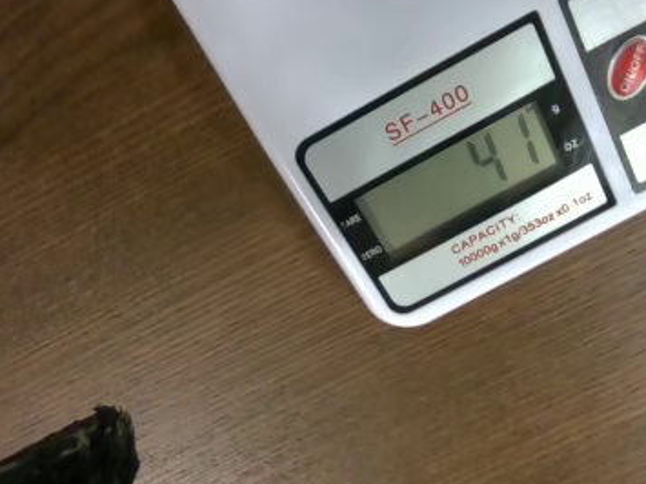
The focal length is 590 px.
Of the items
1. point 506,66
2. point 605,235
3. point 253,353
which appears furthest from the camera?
point 253,353

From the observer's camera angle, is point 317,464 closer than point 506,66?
No

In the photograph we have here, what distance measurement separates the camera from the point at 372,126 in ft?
0.481

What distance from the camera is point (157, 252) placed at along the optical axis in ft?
0.612

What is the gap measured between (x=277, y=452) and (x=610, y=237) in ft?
0.423

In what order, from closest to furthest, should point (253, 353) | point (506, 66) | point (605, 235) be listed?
point (506, 66), point (605, 235), point (253, 353)

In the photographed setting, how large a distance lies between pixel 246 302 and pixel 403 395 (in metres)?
0.058

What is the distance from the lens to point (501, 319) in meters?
0.180

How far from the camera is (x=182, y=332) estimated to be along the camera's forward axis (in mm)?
193

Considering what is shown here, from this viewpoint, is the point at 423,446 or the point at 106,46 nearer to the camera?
the point at 106,46

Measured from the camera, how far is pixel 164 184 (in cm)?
18.0

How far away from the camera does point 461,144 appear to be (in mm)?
147

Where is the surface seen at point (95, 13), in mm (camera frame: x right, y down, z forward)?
(-60, -61, 169)

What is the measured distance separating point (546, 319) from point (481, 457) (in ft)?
0.177

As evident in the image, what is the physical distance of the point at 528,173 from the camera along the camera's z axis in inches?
5.86

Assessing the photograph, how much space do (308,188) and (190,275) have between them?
5.5cm

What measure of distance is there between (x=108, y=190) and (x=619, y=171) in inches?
5.67

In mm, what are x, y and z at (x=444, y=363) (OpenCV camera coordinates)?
(39, 39, 186)

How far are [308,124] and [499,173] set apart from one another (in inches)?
1.98

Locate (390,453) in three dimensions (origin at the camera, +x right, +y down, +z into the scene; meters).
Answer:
(0.023, 0.071, 0.198)

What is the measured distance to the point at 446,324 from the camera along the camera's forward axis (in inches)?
7.18

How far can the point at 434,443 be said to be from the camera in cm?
19.4
